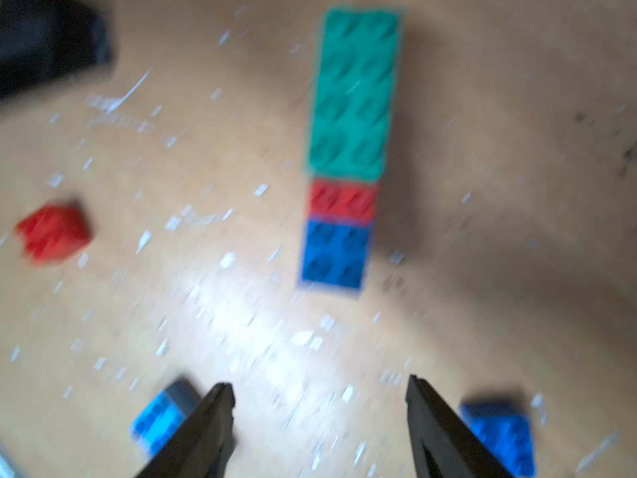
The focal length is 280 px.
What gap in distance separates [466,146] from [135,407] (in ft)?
0.949

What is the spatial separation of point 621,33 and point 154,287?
1.107 feet

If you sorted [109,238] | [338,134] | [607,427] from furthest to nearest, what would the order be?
[109,238], [607,427], [338,134]

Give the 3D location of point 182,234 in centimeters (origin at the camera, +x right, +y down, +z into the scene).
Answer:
(-9.9, -0.3, 20.1)

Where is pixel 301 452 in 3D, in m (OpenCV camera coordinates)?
(-0.012, 0.136, 0.190)

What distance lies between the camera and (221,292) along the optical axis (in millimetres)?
198

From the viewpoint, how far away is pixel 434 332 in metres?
0.181

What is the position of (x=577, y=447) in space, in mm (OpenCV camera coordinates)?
(155, 117, 171)

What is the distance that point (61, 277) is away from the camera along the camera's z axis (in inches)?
8.37

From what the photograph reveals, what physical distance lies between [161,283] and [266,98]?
14.7cm

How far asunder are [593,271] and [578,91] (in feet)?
0.334

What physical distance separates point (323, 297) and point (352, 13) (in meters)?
0.144

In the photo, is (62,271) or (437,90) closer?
(437,90)

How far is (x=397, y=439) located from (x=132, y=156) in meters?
0.263

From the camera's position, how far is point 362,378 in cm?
18.6

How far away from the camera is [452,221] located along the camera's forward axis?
180 mm

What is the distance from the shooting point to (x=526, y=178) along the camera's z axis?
17.5 cm

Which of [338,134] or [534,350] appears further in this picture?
[534,350]

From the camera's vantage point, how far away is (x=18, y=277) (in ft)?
0.712

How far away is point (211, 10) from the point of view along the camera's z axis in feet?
0.652

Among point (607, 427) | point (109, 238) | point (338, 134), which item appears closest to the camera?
point (338, 134)

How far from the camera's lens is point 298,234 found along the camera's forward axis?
19.1 centimetres

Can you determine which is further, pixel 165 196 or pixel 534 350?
pixel 165 196
